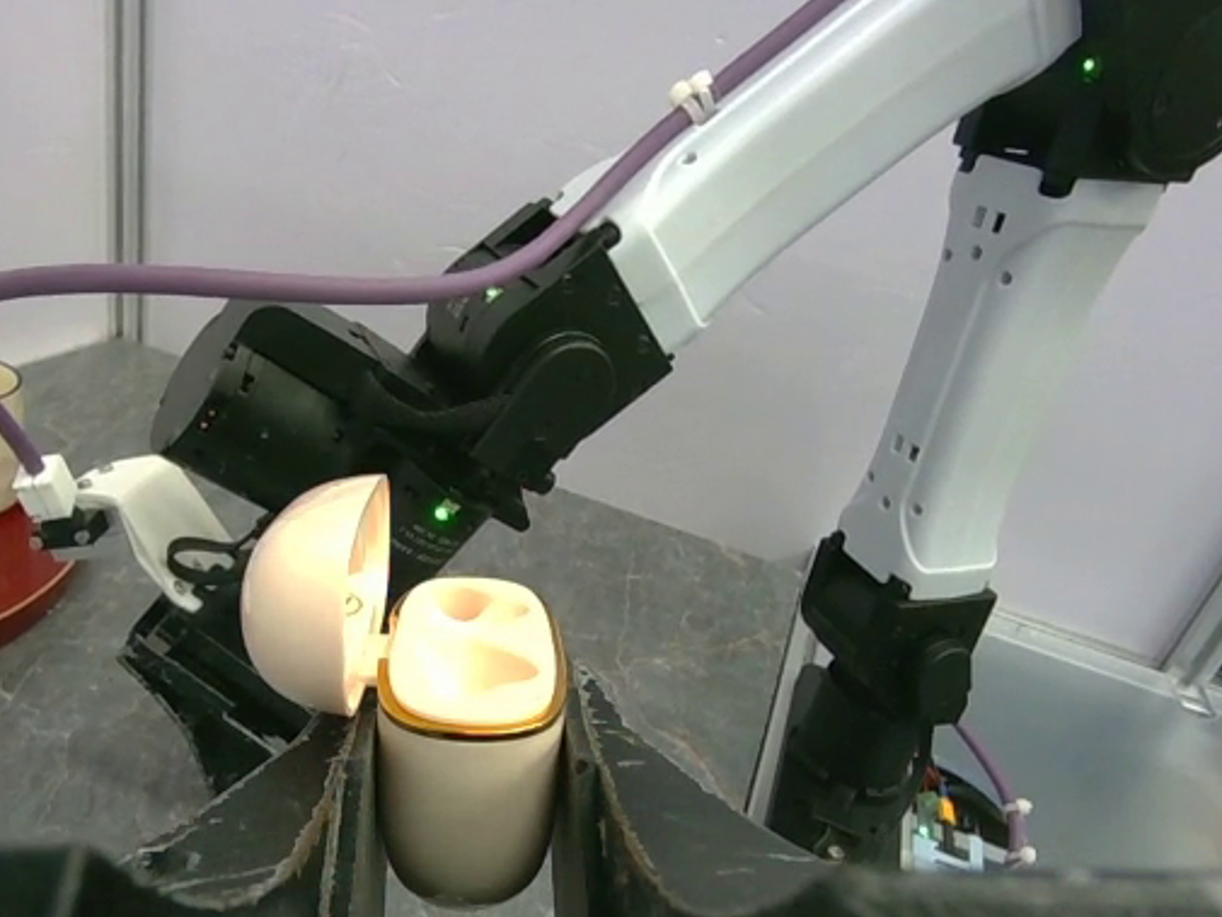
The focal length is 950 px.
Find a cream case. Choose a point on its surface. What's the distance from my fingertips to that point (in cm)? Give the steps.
Where the fingertips would meet: at (477, 682), depth: about 14.9 cm
Cream case: at (465, 661), depth: about 11.6 cm
Forward = object depth - fingertip depth = 11.6 - 14.9 = -3.3 cm
Right of the fingertips: about -0.1 cm
Down from the fingertips: about -0.7 cm
Straight-line distance = sqrt(forward^2 + right^2 + down^2) = sqrt((-3.3)^2 + (-0.1)^2 + (-0.7)^2) = 3.4 cm
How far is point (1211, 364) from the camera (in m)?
0.657
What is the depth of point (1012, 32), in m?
0.309
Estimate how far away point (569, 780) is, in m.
0.108
